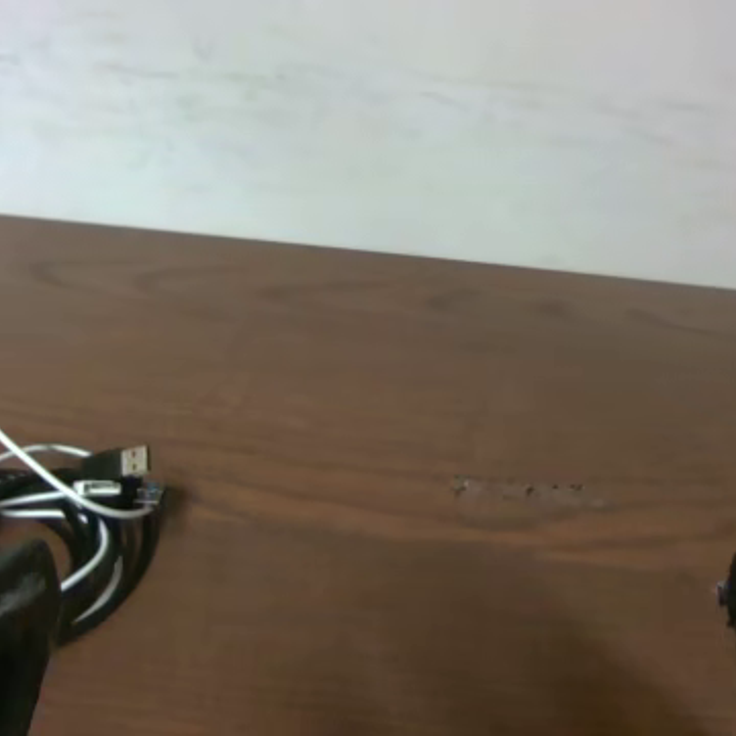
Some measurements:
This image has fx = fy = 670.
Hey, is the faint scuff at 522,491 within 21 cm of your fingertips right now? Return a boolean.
false
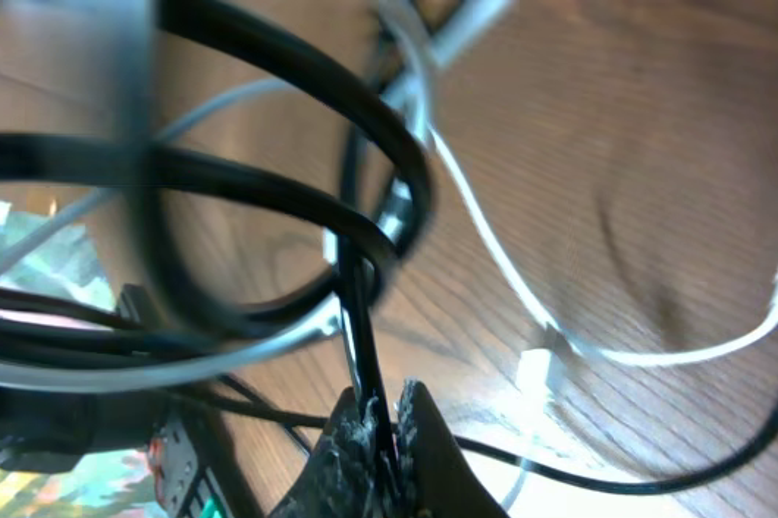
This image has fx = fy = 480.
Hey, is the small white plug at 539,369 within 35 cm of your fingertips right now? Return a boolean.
true
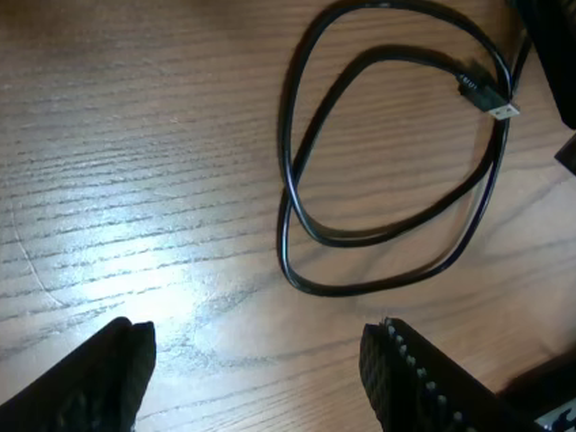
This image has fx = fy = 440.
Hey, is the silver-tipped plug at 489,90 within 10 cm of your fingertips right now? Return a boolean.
false
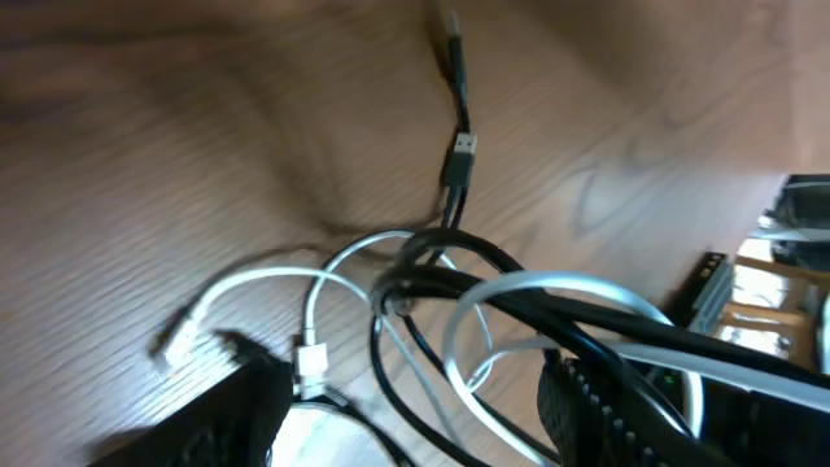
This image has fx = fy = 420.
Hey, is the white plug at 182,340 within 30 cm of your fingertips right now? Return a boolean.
true
